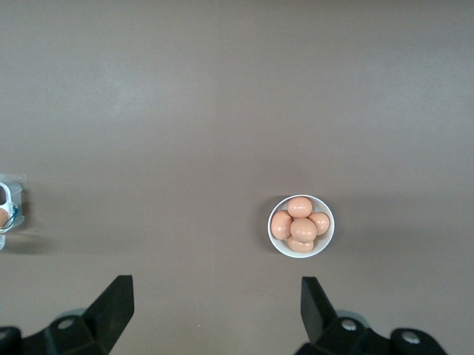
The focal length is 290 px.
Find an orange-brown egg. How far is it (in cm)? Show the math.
Pixel: (320, 218)
Endpoints: (315, 212), (325, 231)
Span in pixels = √((325 - 315)² + (231 - 212)²) = 21 px
Physical span ≈ 3.7 cm
Distance from the camera = focal length × physical span / span in pixels = 290 × 3.7 / 21 = 51.1 cm
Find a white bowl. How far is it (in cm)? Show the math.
Pixel: (323, 239)
Endpoints: (267, 226), (334, 226)
Span in pixels = 334 - 267 = 67 px
Physical span ≈ 12.0 cm
Distance from the camera = focal length × physical span / span in pixels = 290 × 12.0 / 67 = 51.9 cm
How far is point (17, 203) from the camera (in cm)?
55.4
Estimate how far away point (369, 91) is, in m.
0.514
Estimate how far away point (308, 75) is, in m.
0.513
